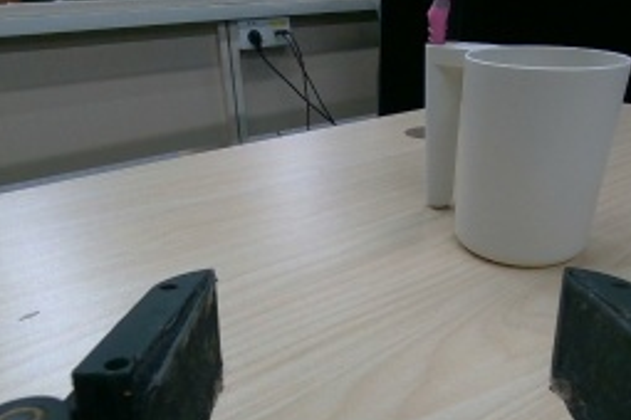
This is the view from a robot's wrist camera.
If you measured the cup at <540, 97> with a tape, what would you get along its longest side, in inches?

About 4.6 inches.

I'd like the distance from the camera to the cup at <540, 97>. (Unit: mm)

Depth: 229 millimeters.

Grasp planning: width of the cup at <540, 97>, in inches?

I'd estimate 2.8 inches.

